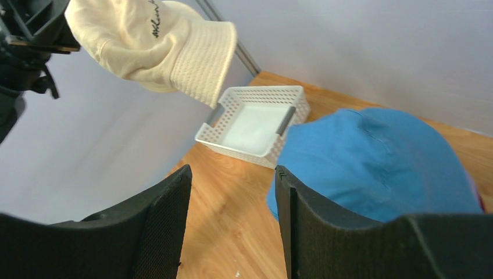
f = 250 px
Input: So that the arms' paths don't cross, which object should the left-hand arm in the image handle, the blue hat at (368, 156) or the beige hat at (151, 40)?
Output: the beige hat
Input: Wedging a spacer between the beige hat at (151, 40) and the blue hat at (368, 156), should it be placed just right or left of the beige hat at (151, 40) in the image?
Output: right
